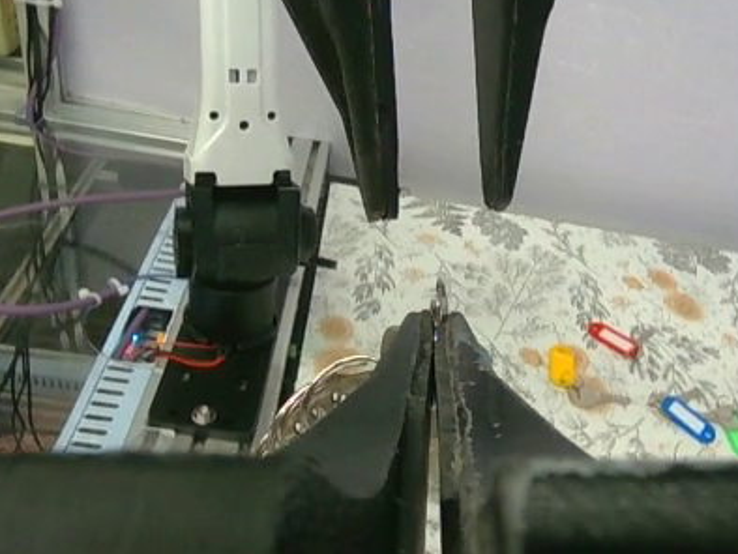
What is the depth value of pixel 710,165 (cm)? Maybe 80 cm.
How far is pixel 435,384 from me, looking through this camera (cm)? About 11 cm.
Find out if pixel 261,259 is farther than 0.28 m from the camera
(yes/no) yes
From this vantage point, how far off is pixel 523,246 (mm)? About 726 mm.
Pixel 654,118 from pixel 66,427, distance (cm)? approx 63 cm
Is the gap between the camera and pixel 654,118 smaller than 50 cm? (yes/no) no
